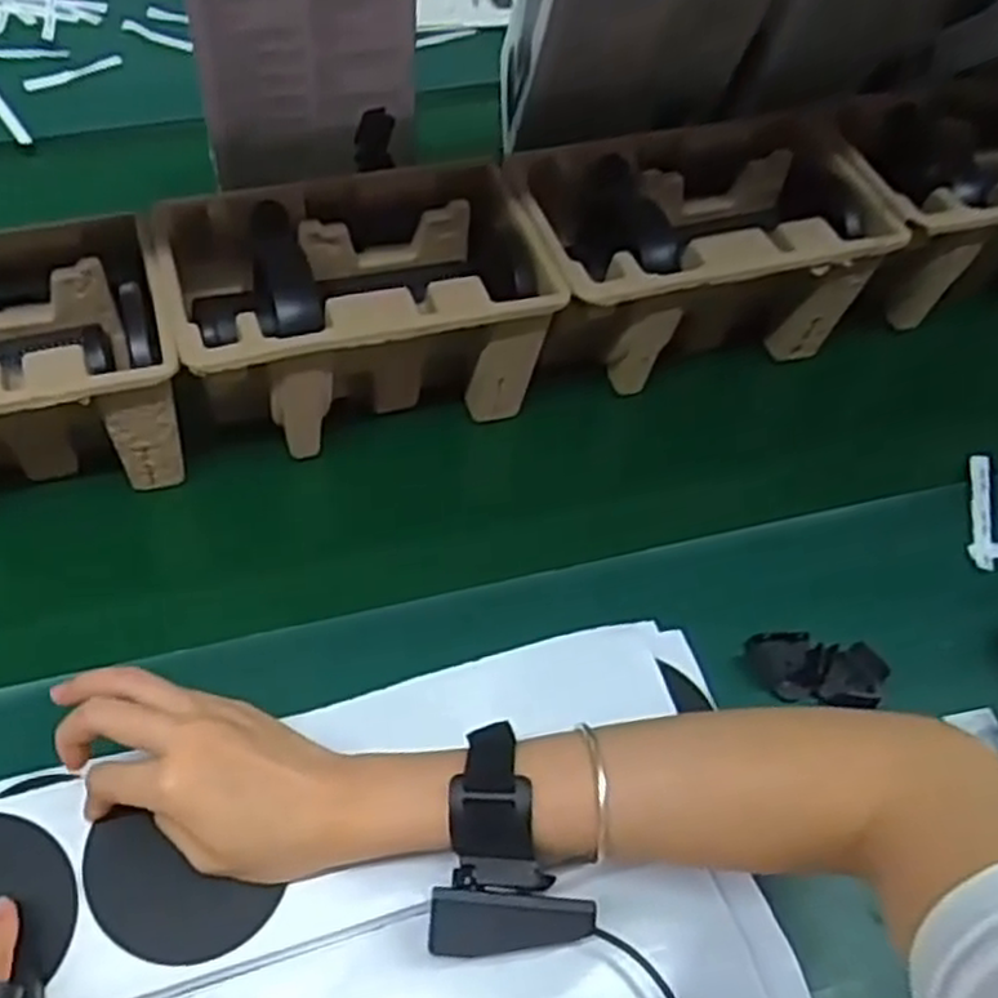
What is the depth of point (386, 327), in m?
0.527
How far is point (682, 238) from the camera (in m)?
0.565
